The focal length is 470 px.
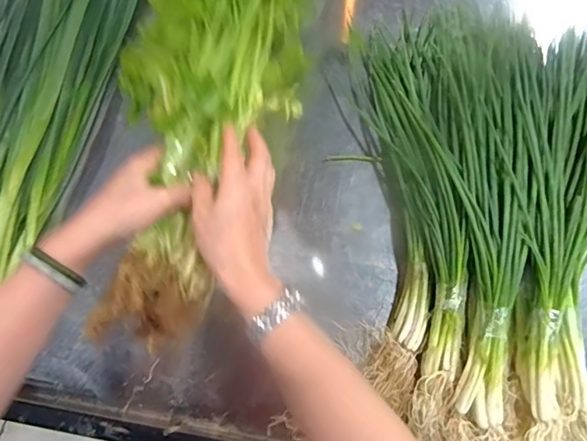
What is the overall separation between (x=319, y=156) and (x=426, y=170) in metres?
0.129

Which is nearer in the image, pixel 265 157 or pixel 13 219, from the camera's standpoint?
pixel 265 157

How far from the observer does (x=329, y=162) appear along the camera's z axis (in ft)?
1.838

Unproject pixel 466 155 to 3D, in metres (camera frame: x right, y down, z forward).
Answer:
(0.182, -0.069, 0.490)

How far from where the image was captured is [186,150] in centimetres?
45.6

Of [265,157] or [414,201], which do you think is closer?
[265,157]

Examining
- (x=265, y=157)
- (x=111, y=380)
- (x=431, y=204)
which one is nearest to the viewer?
(x=265, y=157)

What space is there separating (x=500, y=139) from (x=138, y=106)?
0.401 m

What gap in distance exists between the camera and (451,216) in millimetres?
486

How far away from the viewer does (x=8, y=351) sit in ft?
1.179

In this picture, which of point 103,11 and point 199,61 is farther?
point 103,11

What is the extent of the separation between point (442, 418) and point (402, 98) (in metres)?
0.336

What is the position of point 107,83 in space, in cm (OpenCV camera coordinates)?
(-23.9, -17.7, 60.0)

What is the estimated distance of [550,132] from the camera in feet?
1.639

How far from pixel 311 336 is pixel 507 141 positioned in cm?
30.4

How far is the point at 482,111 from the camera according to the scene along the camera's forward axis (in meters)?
0.498

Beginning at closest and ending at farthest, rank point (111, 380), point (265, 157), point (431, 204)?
1. point (265, 157)
2. point (431, 204)
3. point (111, 380)

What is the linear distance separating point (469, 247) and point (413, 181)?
9.0 centimetres

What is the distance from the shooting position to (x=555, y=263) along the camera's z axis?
0.464 m

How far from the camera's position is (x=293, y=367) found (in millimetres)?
348

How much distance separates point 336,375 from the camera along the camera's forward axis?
342 millimetres

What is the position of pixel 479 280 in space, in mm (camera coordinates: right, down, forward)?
(182, 57, 465)

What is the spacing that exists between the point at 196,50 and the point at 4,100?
0.269 m
